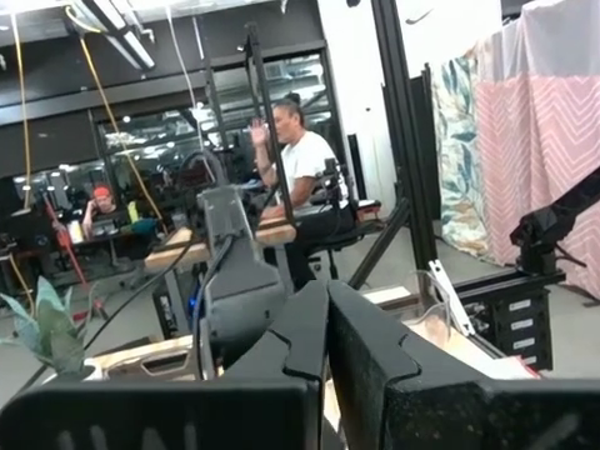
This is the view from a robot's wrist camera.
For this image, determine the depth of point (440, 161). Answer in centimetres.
428.1cm or so.

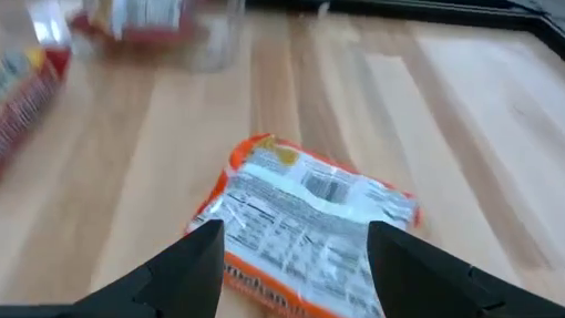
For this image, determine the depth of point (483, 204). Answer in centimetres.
28.3cm or so.

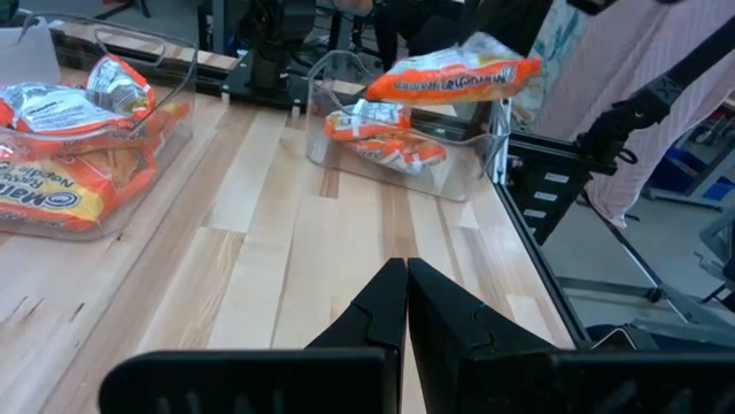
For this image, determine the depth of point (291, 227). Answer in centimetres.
38.7cm or so.

